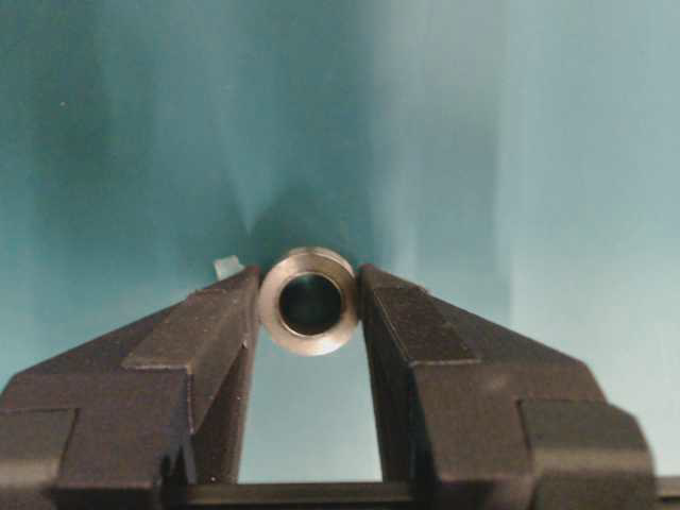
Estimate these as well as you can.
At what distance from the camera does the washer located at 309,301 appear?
173 millimetres.
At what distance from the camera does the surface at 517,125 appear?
165 millimetres.
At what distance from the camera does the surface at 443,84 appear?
163 millimetres.
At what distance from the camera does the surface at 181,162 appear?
163 millimetres.
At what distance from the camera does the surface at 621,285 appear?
172 millimetres.
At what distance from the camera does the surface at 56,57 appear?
159 millimetres.
